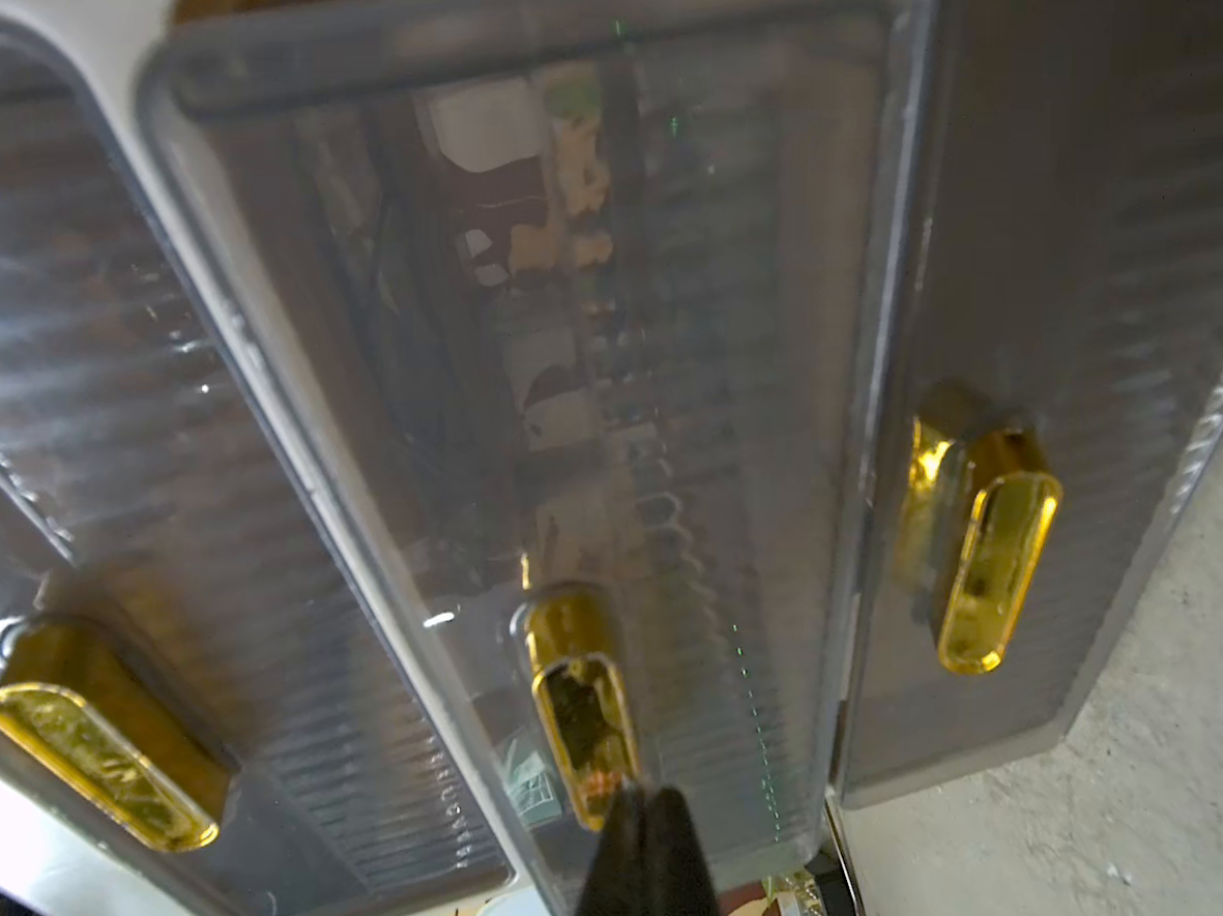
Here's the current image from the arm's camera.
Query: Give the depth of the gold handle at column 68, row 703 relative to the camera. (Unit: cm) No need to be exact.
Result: 9 cm
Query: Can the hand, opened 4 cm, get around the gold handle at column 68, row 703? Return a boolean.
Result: true
